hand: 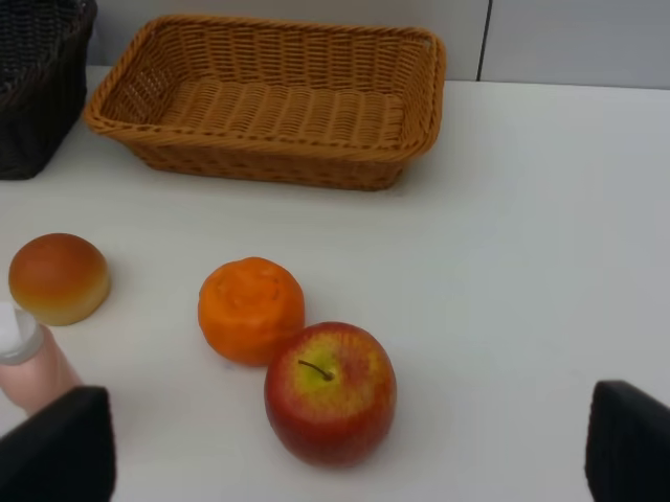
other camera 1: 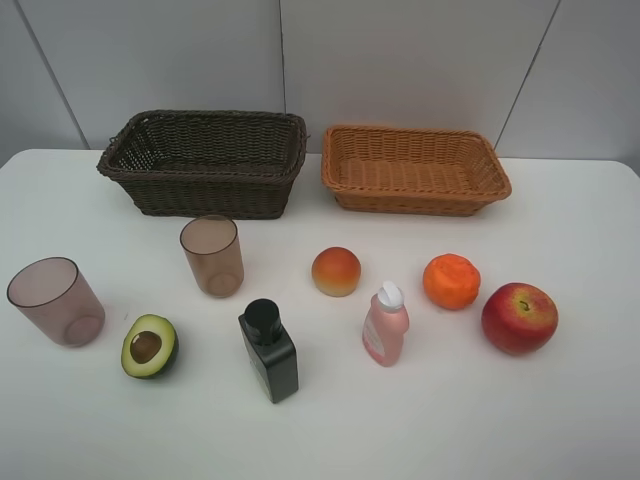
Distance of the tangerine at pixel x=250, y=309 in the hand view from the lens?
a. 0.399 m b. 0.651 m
a
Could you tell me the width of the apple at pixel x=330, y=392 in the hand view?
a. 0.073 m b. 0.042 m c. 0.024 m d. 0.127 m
a
